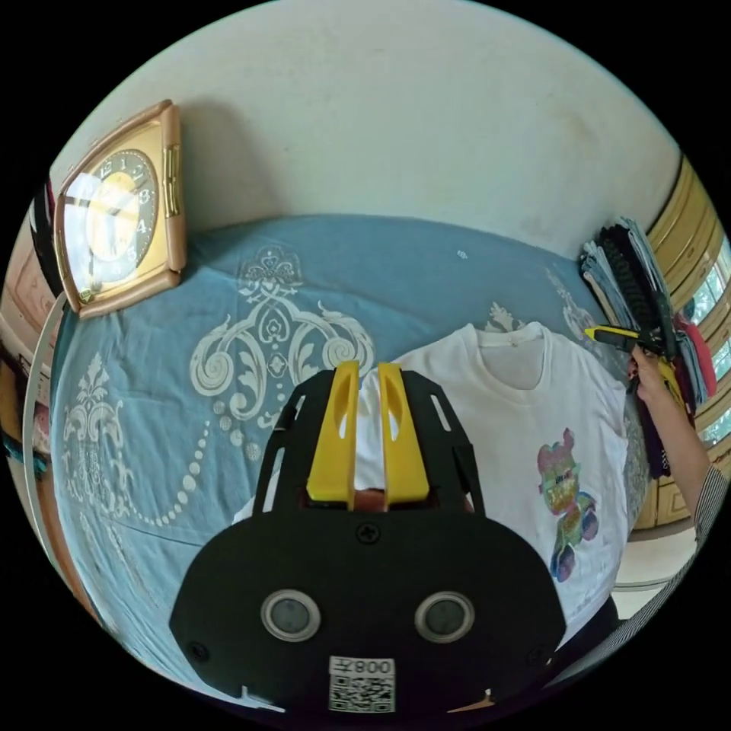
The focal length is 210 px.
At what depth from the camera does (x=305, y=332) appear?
0.259 meters

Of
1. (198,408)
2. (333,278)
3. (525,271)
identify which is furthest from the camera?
(525,271)

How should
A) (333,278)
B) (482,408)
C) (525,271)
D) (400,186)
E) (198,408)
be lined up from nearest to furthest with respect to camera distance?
(198,408) → (482,408) → (333,278) → (400,186) → (525,271)

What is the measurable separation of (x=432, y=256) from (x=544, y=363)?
0.281m

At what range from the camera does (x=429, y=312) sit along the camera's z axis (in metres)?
0.300

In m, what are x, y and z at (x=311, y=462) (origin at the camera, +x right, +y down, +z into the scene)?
(-0.020, 0.031, 0.069)

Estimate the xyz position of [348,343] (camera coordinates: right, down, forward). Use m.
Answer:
(-0.025, -0.036, 0.262)

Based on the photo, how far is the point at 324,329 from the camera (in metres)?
0.264

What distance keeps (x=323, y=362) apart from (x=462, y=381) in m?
0.175

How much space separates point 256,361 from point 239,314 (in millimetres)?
81

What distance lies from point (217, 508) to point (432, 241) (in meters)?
0.550

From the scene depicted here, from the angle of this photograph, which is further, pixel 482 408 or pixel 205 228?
pixel 205 228

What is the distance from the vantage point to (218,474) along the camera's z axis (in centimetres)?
17.7

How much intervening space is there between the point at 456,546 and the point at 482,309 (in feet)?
1.193

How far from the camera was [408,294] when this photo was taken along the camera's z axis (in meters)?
0.308

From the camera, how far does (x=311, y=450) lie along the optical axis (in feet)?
0.238

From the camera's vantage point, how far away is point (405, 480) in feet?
0.213

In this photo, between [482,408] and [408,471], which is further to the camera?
[482,408]

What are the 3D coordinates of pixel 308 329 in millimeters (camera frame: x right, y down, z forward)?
(-75, -54, 261)

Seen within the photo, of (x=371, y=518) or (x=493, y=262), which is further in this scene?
(x=493, y=262)

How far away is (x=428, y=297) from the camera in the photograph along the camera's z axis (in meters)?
0.312

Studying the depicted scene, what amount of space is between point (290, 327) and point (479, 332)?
0.268 meters

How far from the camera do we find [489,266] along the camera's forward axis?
0.387m
